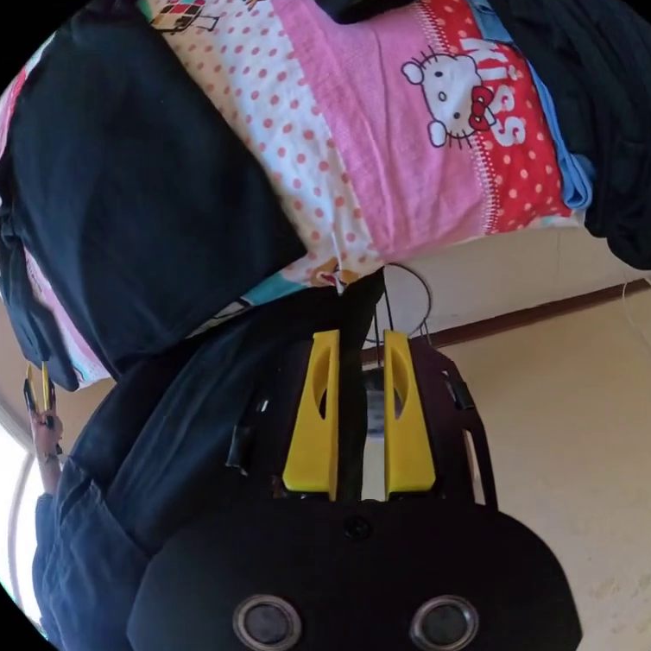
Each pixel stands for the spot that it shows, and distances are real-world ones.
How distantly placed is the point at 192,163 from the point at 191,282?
0.393 feet

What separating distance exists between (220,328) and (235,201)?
16.0cm

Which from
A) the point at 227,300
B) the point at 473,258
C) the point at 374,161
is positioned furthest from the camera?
the point at 473,258

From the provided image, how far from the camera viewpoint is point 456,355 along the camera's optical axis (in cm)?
86.9

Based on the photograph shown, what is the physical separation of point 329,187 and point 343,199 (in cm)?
1.4

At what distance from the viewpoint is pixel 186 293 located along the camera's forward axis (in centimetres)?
25.2

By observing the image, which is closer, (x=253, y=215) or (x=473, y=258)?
(x=253, y=215)

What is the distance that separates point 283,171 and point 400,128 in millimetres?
97

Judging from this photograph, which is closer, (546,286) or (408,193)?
(408,193)

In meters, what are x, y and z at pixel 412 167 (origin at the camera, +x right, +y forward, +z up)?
(0.062, 0.158, 0.122)

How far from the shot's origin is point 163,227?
21.3cm

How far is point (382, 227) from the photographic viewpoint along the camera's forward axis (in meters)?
0.190

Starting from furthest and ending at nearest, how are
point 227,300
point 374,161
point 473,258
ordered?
point 473,258
point 227,300
point 374,161

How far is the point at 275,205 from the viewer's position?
0.194 metres

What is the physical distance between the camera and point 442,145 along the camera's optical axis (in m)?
0.143

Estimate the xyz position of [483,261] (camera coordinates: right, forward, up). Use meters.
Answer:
(0.525, 0.700, 0.228)

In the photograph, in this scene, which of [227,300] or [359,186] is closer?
[359,186]

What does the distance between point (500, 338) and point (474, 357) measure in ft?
0.440

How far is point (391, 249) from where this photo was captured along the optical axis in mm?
204

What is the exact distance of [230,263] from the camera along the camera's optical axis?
0.750 feet

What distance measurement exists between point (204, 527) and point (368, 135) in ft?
0.741

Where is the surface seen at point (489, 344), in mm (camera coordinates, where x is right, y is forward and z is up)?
(640, 815, -64)

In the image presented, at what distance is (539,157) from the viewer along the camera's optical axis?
0.128m
